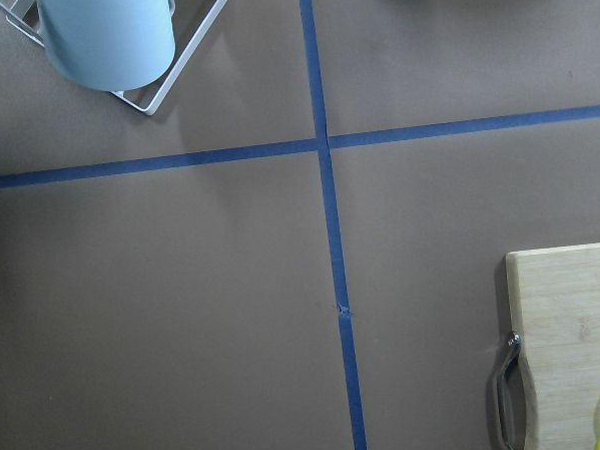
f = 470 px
Question: How far off is pixel 75,175 from whoever took this picture? Give it in centimeters.
Answer: Around 36.5 cm

Question: Distance of pixel 491,112 from the lens? Give it in centimeters.
Answer: Around 37.6 cm

Question: Please compute the straight-line distance between pixel 192,63 and pixel 426,83. Give it in centimeters.
Answer: Around 18.6 cm

